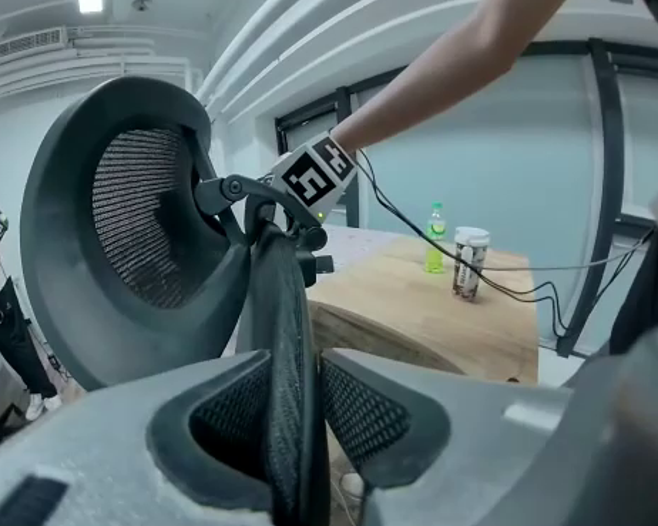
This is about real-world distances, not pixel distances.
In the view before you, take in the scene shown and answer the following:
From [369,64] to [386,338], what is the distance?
1.629 m

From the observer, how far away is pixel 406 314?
1.861ft

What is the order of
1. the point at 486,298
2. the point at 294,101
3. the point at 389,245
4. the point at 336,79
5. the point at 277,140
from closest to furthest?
the point at 486,298
the point at 389,245
the point at 336,79
the point at 294,101
the point at 277,140

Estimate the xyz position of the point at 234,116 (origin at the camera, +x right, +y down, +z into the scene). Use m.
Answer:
(-1.125, -1.824, 2.136)

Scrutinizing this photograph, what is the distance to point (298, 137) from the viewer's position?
2.050 m

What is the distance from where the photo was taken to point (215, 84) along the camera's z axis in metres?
1.343

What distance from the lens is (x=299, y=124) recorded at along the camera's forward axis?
195.6 cm

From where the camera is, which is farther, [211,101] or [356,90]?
[211,101]

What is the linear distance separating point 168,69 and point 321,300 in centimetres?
325.8

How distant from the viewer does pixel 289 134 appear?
6.910 feet

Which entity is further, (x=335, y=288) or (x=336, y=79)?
(x=336, y=79)

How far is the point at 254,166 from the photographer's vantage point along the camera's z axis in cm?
217.3

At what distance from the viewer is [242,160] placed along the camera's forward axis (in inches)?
91.10

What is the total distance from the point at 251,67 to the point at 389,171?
1.379 m

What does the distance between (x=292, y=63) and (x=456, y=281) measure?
1.822m

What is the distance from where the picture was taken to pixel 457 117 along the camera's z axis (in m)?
1.128

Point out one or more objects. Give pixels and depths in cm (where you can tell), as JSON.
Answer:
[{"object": "backrest", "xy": [281, 357]}, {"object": "green bottle", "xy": [439, 235], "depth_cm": 71.1}, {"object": "cup", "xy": [470, 261], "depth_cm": 53.0}, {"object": "desk", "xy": [436, 314], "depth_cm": 55.2}]

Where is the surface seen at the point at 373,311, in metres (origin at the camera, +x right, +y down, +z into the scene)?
(0.125, 0.134, 0.596)
